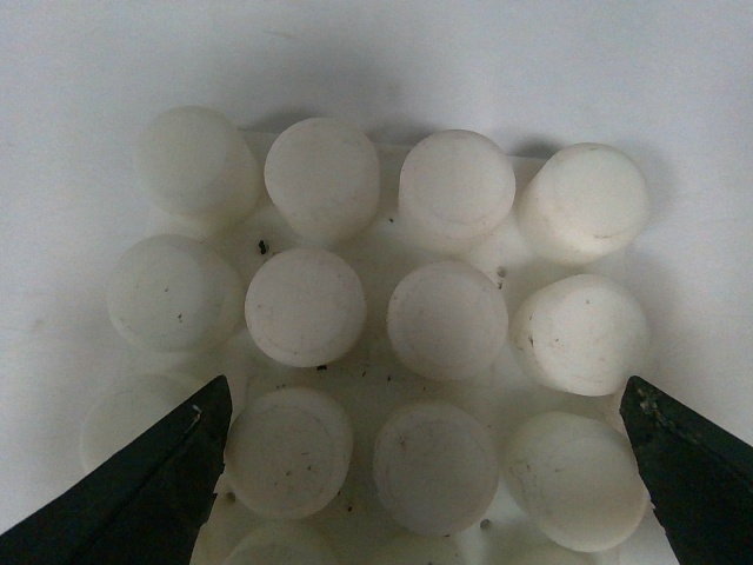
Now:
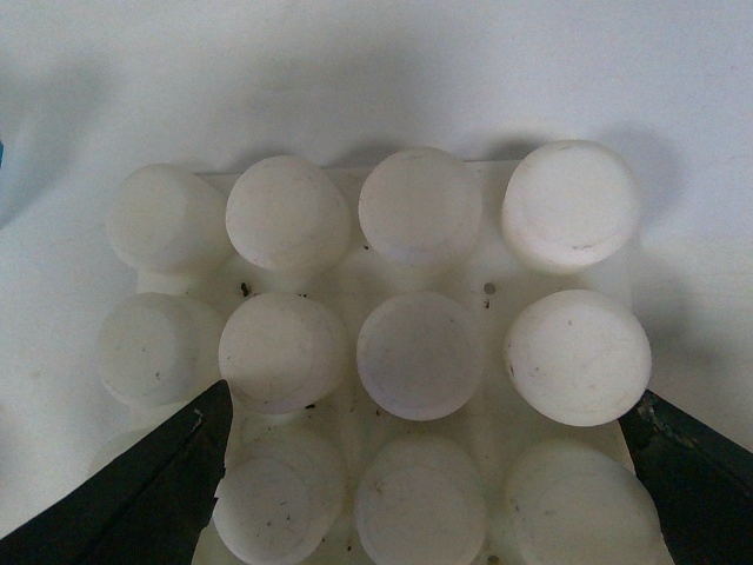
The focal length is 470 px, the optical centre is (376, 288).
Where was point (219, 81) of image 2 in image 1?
out of view
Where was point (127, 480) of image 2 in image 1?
on the gripper
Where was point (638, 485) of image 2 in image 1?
on the gripper
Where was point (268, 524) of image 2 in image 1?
moved
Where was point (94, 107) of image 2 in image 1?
out of view
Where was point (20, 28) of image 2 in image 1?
out of view
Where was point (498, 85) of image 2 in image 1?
out of view
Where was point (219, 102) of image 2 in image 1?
out of view
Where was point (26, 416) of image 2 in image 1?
out of view
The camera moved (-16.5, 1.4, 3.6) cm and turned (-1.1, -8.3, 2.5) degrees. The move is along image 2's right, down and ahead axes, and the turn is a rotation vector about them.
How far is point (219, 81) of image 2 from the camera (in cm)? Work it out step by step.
In image 1: out of view, so can't triangulate
Depth by eye ≈ 13.5 cm
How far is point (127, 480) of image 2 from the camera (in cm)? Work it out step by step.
In image 1: it moves with the camera, so can't triangulate
Depth by eye ≈ 6.9 cm
